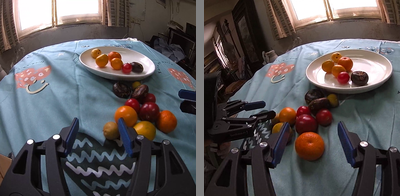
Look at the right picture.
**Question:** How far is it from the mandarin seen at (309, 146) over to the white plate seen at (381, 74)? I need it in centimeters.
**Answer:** 24.9 cm.

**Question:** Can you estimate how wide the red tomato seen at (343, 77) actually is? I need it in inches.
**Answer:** 1.2 in.

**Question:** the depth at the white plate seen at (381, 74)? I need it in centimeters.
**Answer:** 23.9 cm.

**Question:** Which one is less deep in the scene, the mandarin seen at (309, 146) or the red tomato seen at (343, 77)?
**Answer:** The mandarin.

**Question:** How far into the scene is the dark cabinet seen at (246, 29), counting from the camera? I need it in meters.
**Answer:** 1.170 m.

